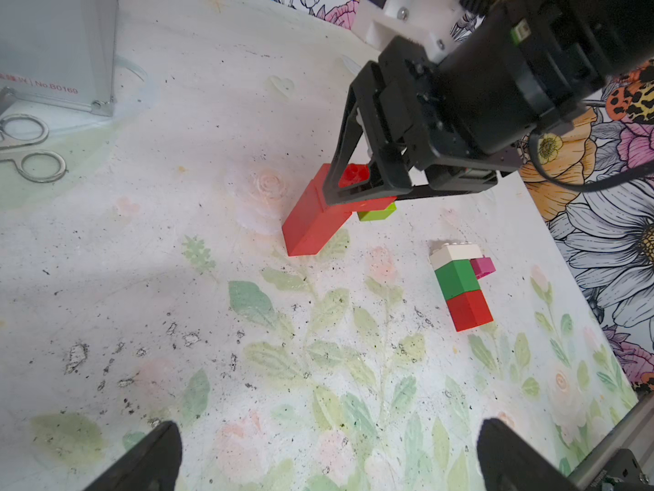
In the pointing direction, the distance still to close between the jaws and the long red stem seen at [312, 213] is 19.0 cm.
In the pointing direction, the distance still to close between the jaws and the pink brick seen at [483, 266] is 29.8 cm.
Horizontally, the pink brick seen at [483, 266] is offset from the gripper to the right.
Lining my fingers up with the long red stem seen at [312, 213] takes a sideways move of 1.8 cm to the left.
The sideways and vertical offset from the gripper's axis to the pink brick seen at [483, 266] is 19.8 cm to the right and 9.6 cm down.
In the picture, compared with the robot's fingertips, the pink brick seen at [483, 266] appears higher.
